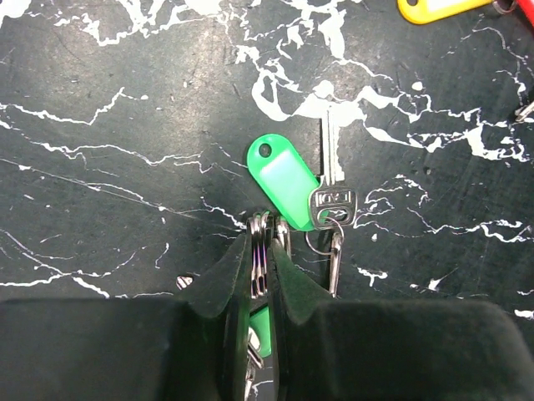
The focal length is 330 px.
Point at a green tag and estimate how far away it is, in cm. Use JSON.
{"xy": [279, 169], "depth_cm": 14.4}
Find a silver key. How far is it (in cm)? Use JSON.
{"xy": [335, 200], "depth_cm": 15.0}
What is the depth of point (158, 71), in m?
0.134
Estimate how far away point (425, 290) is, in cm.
16.7
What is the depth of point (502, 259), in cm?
16.8
